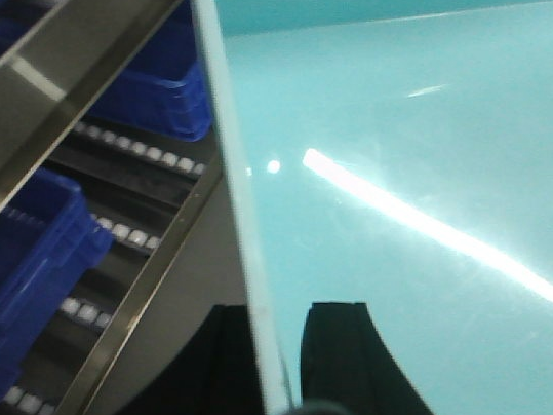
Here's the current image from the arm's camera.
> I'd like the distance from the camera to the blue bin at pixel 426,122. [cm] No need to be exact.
21 centimeters
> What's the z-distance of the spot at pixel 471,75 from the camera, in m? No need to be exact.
0.22 meters
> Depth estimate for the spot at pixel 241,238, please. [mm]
115 millimeters
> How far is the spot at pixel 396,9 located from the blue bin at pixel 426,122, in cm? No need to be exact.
6 centimeters
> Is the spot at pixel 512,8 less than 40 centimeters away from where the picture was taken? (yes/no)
Yes
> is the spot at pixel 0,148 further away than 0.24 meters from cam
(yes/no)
Yes
